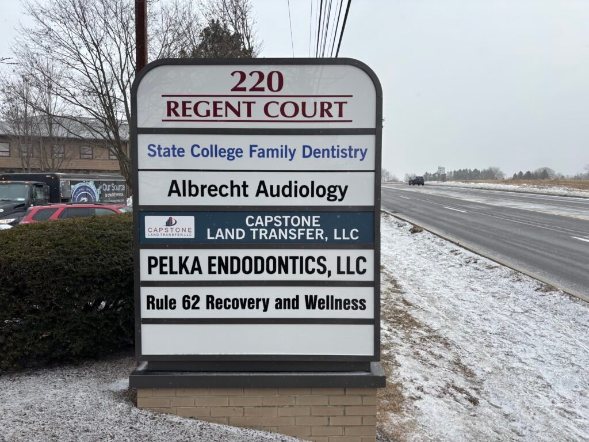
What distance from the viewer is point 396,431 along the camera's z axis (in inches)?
150

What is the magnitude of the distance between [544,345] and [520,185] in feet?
175

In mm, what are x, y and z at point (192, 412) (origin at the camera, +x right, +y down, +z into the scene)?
(-785, 1479, 3477)

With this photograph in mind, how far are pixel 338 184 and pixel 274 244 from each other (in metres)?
0.68

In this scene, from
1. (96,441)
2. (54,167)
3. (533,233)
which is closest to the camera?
(96,441)

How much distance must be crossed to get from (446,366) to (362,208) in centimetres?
279

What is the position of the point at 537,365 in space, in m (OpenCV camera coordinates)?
(2.92, 1.74, 5.40)

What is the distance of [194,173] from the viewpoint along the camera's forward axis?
350 cm

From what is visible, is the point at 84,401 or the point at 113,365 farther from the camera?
the point at 113,365

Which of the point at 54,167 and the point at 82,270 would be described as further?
the point at 54,167

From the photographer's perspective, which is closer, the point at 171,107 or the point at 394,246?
the point at 171,107

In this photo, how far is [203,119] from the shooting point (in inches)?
138

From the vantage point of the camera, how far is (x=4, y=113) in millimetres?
33219

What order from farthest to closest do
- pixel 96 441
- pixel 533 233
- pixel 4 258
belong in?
pixel 533 233, pixel 4 258, pixel 96 441

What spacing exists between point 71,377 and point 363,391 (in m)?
2.54

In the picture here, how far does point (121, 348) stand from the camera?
4.56 m

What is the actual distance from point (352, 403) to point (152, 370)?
1.60m

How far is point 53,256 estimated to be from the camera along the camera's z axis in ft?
12.8

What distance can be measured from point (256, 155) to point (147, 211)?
95cm

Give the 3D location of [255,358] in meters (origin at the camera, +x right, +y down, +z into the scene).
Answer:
(-0.31, 1.08, 3.53)

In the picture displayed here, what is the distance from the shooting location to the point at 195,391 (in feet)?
11.4

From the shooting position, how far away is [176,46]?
69.2 feet

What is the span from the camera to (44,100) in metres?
27.3
